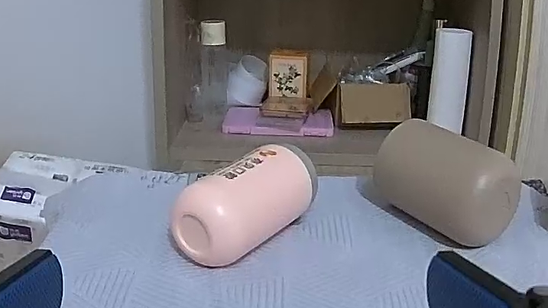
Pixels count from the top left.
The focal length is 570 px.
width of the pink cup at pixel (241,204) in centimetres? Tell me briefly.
About 6.0 cm across.
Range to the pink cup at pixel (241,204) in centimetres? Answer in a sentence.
It's 37.6 cm away.
